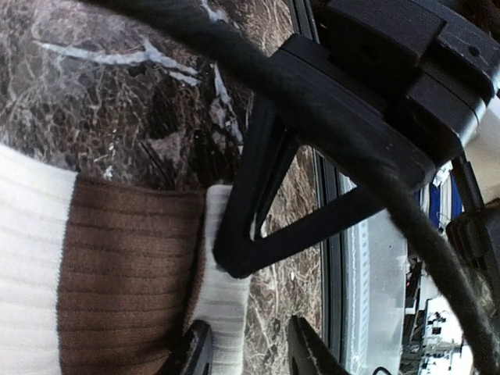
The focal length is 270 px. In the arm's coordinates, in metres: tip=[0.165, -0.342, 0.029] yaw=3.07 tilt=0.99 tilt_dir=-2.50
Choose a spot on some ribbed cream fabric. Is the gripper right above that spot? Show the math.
Ribbed cream fabric: pixel (219, 296)
Where the gripper would land: (223, 322)
Gap right in the picture: about -0.001 m
Gap up in the picture: about 0.012 m
Picture right, in the arm's axes = (cos(yaw), sin(yaw)) = (cos(3.07), sin(3.07)) = (-0.997, 0.072)
Picture up, in the arm's axes = (-sin(yaw), cos(yaw)) = (-0.072, -0.997)
Move = gap right * picture right + gap up * picture up = -0.001 * (-0.997, 0.072) + 0.012 * (-0.072, -0.997) = (0.000, -0.012) m
New position = tip + move = (0.165, -0.342) + (0.000, -0.012) = (0.165, -0.354) m
Distance to move = sqrt(0.000^2 + (-0.012)^2) = 0.012 m
Lined up (within 0.02 m)? 0.012 < 0.02, so yes
